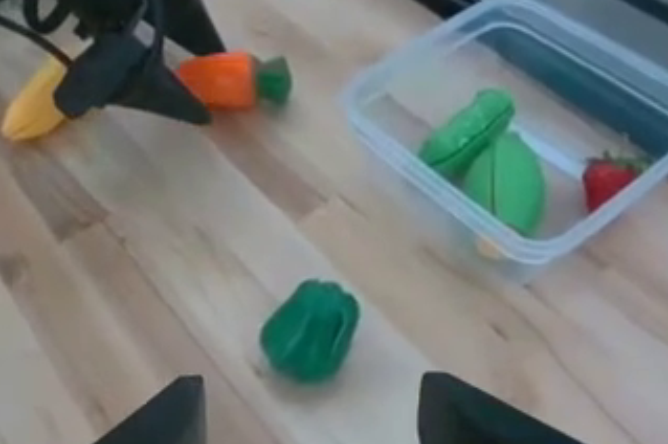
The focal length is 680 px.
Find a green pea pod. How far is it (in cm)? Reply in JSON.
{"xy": [505, 176], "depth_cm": 39.5}
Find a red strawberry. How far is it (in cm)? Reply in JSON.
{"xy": [608, 170], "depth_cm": 41.6}
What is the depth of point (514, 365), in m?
0.383
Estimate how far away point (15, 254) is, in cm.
45.3
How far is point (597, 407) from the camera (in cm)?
36.5
